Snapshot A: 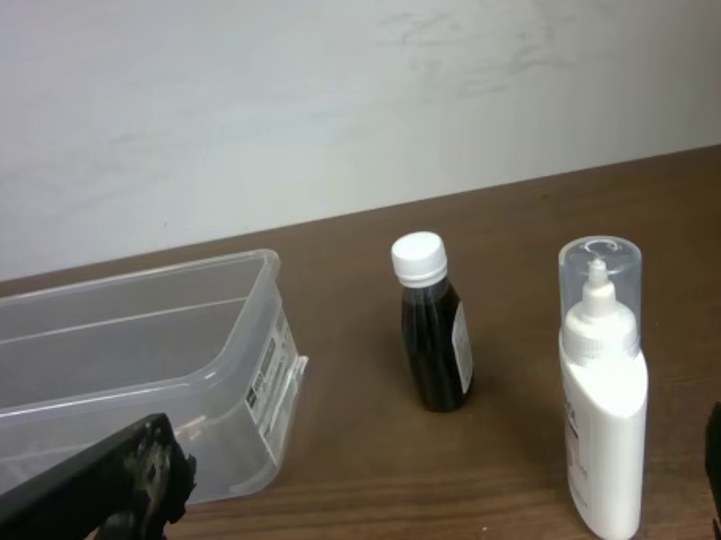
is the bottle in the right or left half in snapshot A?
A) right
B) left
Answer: A
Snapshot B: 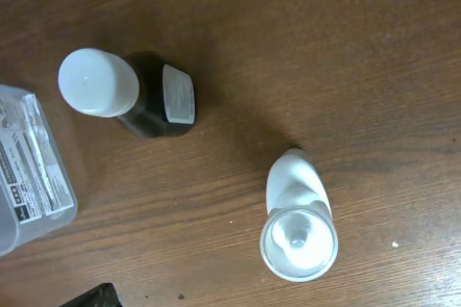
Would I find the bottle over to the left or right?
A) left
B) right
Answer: A
